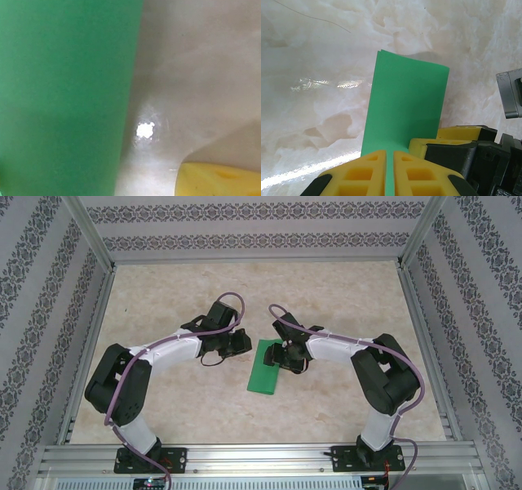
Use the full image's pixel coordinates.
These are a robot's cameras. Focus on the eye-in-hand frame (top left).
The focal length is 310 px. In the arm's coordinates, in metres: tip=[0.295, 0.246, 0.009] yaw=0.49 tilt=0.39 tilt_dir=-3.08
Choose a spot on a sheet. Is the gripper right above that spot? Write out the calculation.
Sheet: pixel (20, 19)
Where the gripper would land: (92, 170)
Error right in the picture ≈ -0.016 m
Error up in the picture ≈ 0.047 m
Picture right, in the arm's axes = (cos(yaw), sin(yaw)) = (cos(0.49), sin(0.49)) = (0.882, 0.471)
Picture up, in the arm's axes = (-sin(yaw), cos(yaw)) = (-0.471, 0.882)
Move = error right * picture right + error up * picture up = -0.016 * (0.882, 0.471) + 0.047 * (-0.471, 0.882) = (-0.036, 0.034) m
Goal = tip + move = (0.295, 0.246) + (-0.036, 0.034) = (0.259, 0.280) m
Distance to move = sqrt((-0.036)^2 + 0.034^2) = 0.050 m
Lined up (within 0.02 m)? 0.050 >= 0.02, so no
